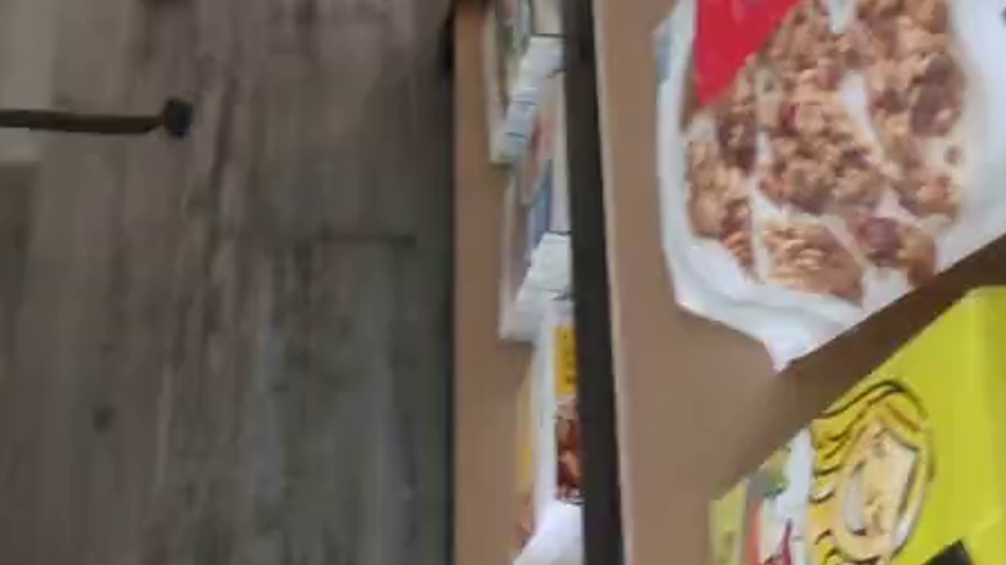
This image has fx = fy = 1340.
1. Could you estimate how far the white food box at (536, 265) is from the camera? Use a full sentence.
In this image, the depth of the white food box at (536, 265) is roughly 941 millimeters.
